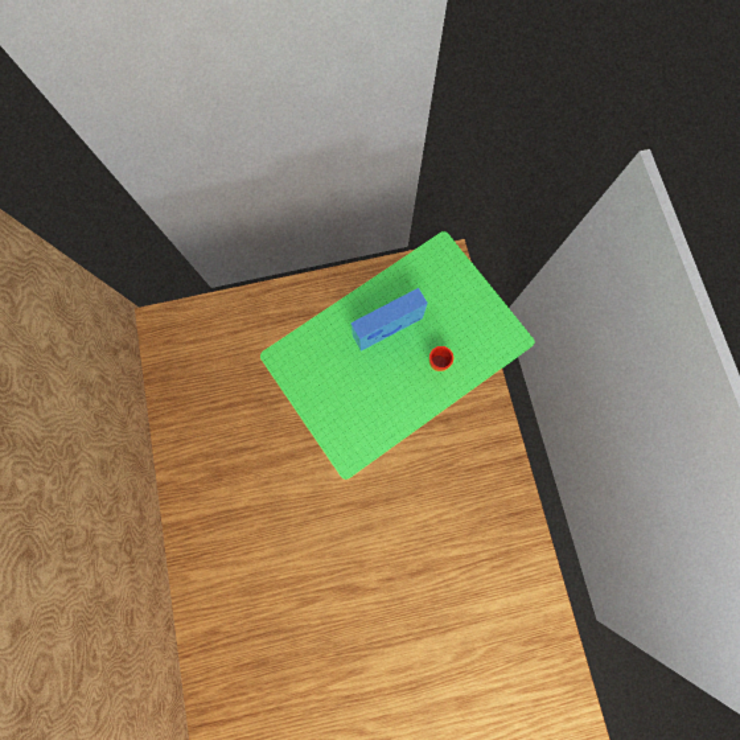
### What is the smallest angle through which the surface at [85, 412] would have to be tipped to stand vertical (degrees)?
0

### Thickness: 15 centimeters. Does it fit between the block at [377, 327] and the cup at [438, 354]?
No

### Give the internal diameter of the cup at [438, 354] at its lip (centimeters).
4

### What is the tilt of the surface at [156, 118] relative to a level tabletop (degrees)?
90

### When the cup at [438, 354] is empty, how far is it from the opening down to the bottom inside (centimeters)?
4

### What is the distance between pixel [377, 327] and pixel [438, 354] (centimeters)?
16

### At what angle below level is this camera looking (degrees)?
78

